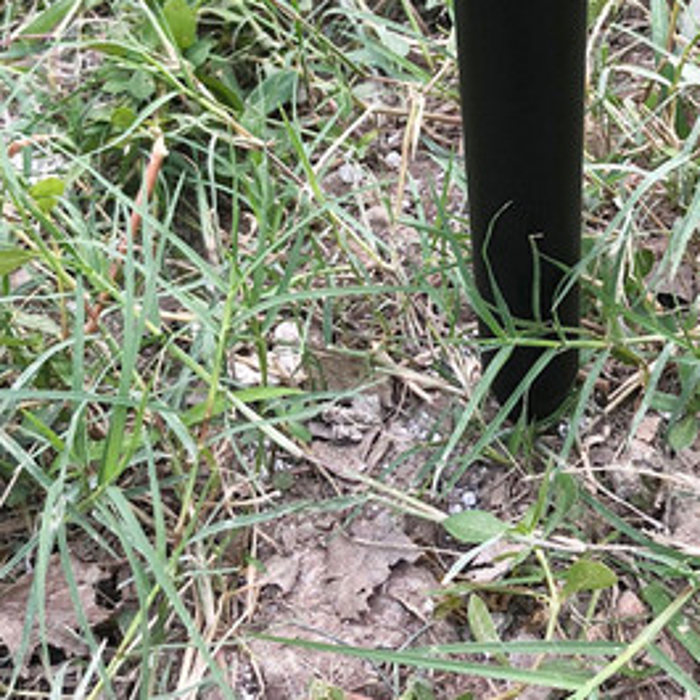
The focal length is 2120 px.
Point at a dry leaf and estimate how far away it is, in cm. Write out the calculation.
Position in the image: (339, 569)
Endpoints: (265, 585), (416, 545)
Size in pixels = sqrt((416 - 265)^2 + (585 - 545)^2) = 156 px
True size ≈ 7.2 cm
Distance from the camera = focal length * true size / size in pixels = 2120 * 7.2 / 156 = 97.8 cm
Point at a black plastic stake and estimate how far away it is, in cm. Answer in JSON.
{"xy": [524, 138], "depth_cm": 89.3}
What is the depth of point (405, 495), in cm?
99.5
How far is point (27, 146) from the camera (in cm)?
110.8
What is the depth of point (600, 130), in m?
1.125
